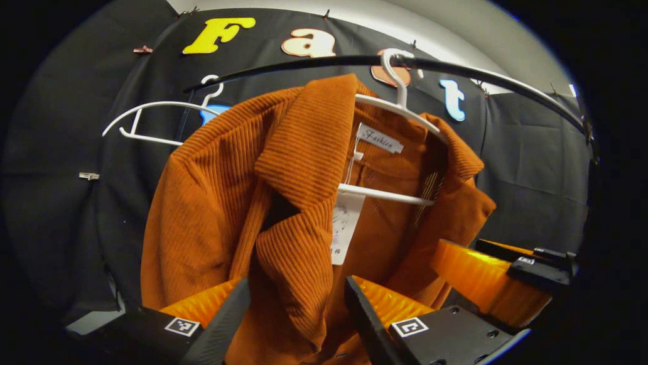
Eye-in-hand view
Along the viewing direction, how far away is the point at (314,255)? roughly 12.9 centimetres
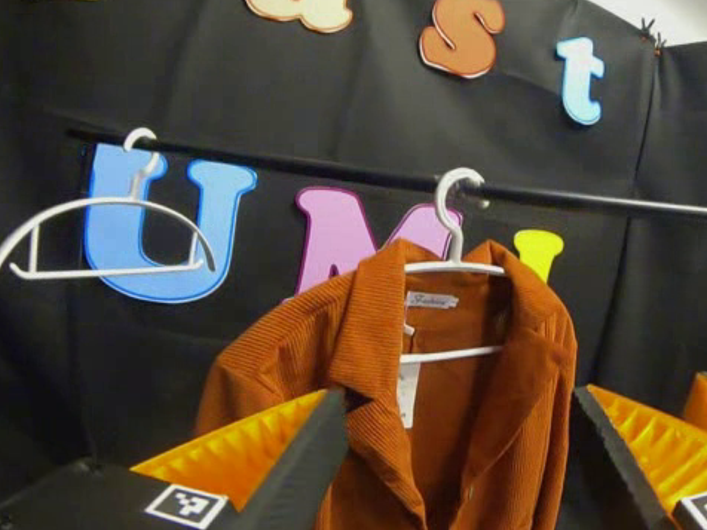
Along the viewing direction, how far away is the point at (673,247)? roughly 98.6 centimetres
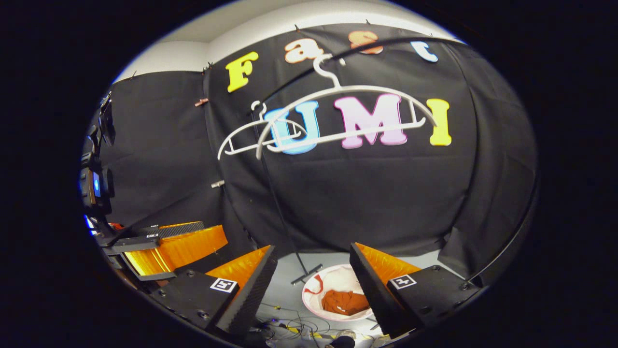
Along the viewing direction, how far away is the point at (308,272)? roughly 103.0 centimetres
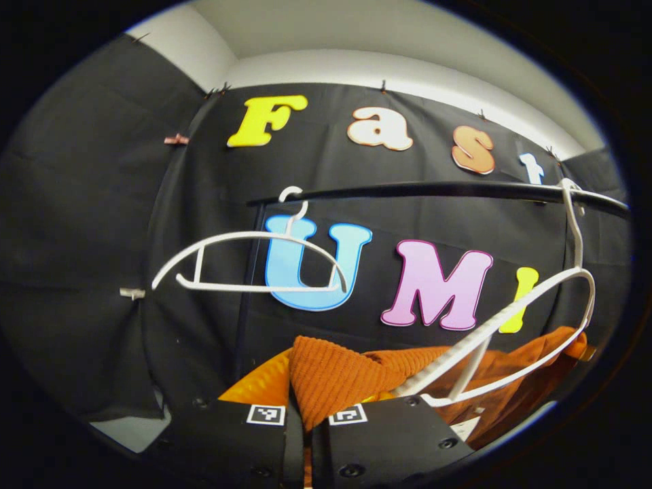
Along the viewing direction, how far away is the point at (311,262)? roughly 64.5 centimetres
